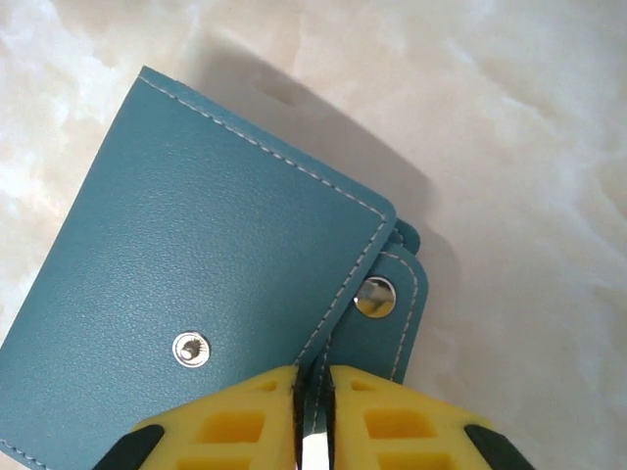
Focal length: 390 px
1. The gripper must shift which way to line up with the card holder at x=208, y=230, left or right?
left
2. Based on the hand-eye camera, up or down to aim at the card holder at x=208, y=230?
up
3. Does the TCP fall short of the card holder at x=208, y=230 after 0.03 m along its heading? True or false?
false
